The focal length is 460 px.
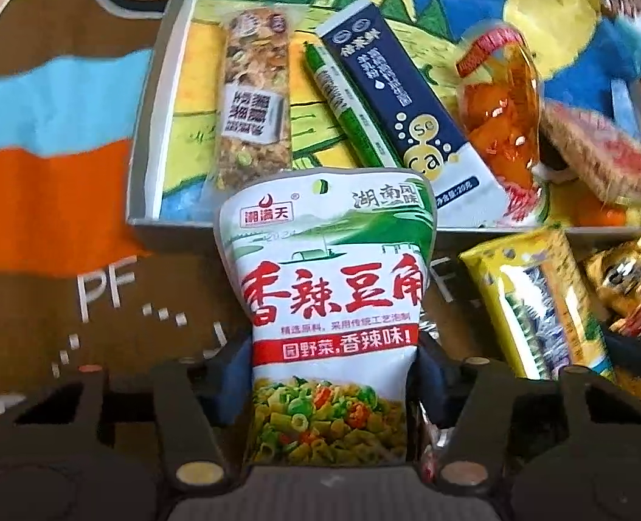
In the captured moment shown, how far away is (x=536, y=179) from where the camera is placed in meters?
0.259

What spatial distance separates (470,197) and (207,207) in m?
0.131

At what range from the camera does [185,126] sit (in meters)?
0.241

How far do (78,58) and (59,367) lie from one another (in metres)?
0.185

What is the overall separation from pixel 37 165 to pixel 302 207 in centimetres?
15.6

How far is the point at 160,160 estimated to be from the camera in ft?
0.746

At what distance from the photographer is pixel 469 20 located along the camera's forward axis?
1.055 feet

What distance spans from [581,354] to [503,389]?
0.110m

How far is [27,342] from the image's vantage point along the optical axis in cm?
15.7

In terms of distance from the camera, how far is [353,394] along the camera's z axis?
13.0 centimetres

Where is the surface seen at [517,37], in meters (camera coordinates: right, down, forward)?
(0.124, -0.139, 0.239)

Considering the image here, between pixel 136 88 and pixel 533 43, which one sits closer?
pixel 136 88

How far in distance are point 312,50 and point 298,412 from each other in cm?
21.7

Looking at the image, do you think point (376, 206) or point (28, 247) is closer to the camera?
point (376, 206)

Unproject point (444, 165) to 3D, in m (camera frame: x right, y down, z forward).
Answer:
(0.065, -0.050, 0.226)

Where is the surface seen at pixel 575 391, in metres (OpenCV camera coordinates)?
(0.053, 0.028, 0.080)

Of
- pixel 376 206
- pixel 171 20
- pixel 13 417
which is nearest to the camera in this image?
pixel 13 417

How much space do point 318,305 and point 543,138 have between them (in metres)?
0.226

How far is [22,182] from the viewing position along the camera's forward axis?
0.193 meters

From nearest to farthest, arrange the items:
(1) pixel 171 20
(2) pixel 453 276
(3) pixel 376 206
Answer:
(3) pixel 376 206
(2) pixel 453 276
(1) pixel 171 20

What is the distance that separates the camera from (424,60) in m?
0.291

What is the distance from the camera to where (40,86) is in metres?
0.214
